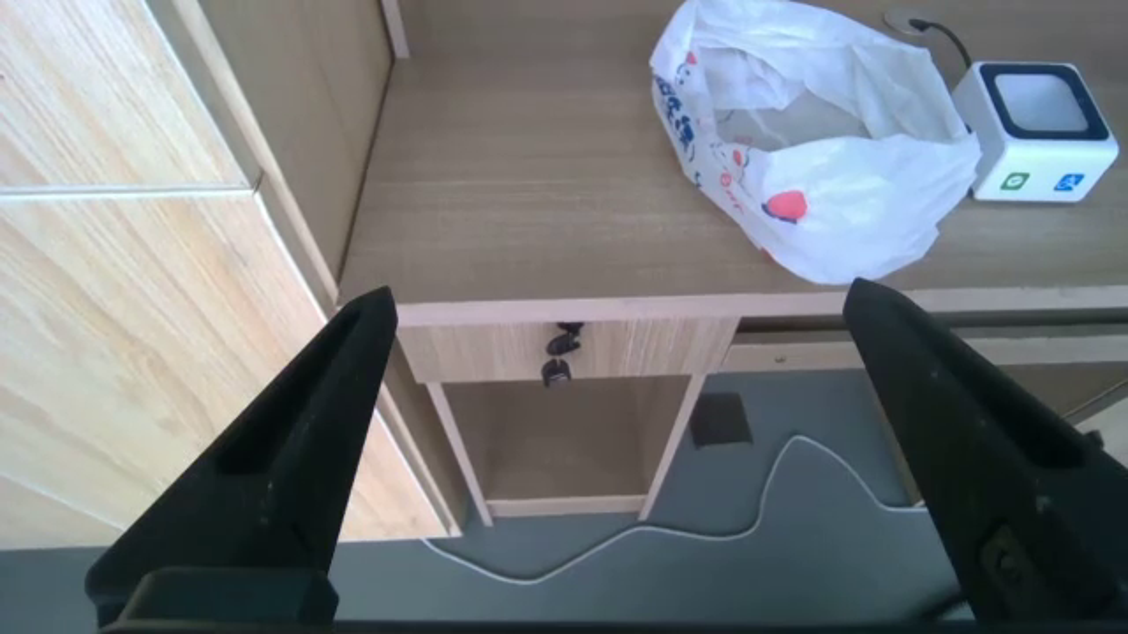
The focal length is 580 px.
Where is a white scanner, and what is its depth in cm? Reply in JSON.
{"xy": [1042, 122], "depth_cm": 48.1}
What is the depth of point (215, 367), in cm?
48.8
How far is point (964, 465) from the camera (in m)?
0.092
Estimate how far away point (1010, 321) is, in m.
0.572
